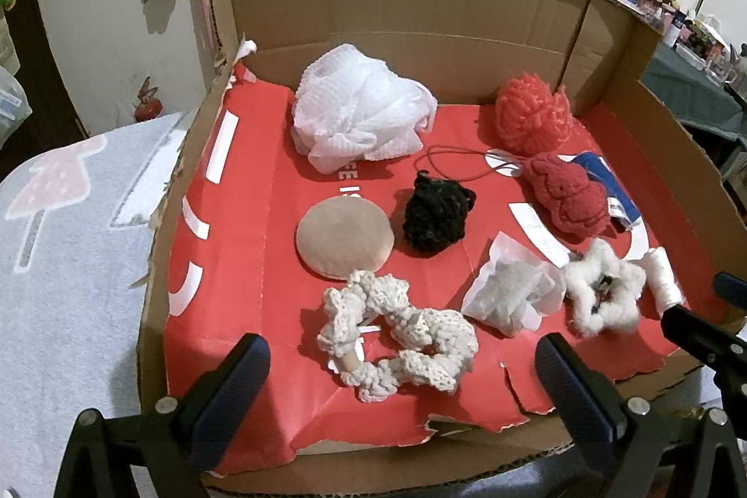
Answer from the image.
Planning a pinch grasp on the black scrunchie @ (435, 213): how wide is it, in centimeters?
Roughly 3.5 cm

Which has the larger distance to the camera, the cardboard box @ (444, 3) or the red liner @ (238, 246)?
The cardboard box

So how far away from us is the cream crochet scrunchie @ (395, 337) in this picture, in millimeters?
Roughly 153 mm

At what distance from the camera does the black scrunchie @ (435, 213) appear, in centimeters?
Roughly 17.0 cm

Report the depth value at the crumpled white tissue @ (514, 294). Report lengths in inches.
Roughly 6.3 in

